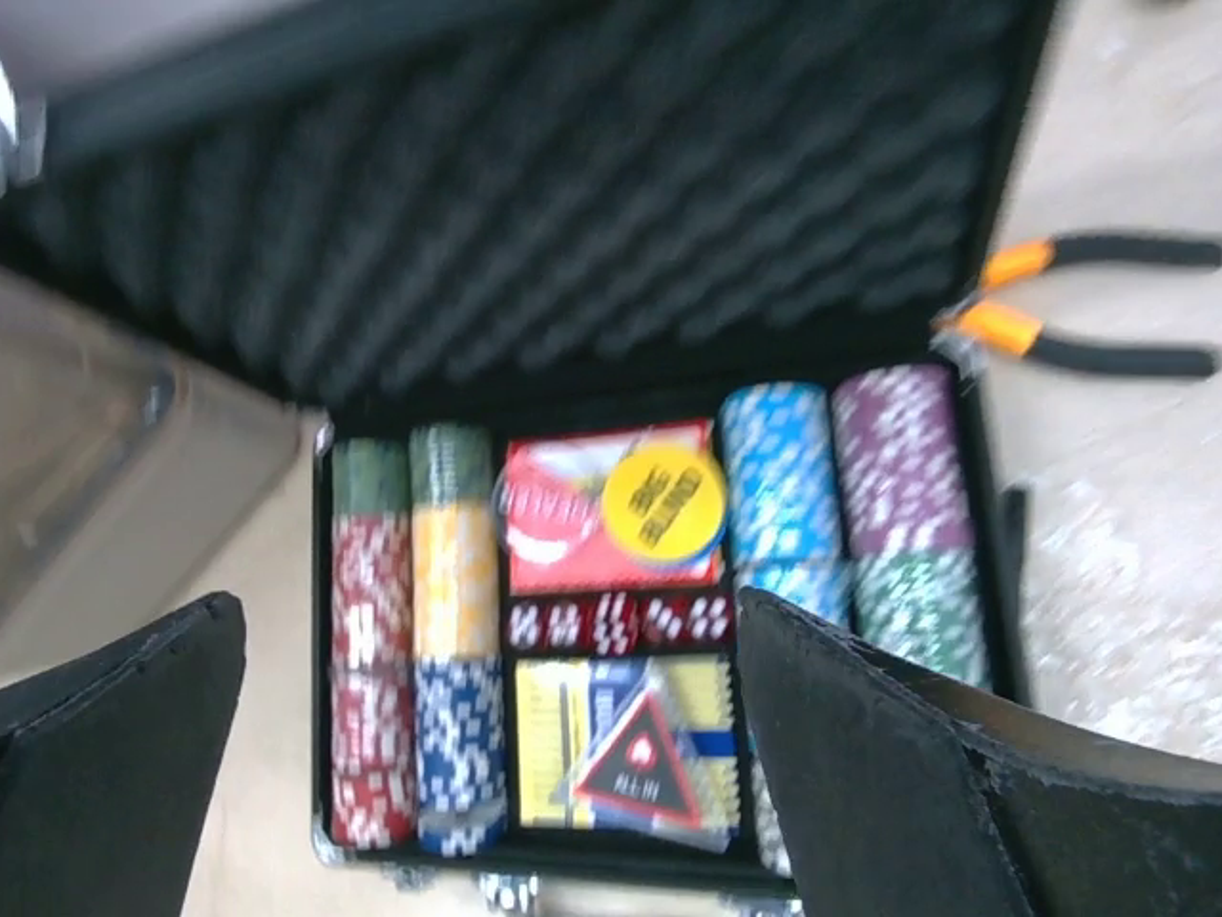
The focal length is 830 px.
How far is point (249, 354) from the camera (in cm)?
36.2
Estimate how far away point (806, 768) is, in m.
0.112
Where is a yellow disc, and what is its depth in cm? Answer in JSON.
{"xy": [663, 501], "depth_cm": 33.9}
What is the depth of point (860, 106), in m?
0.207
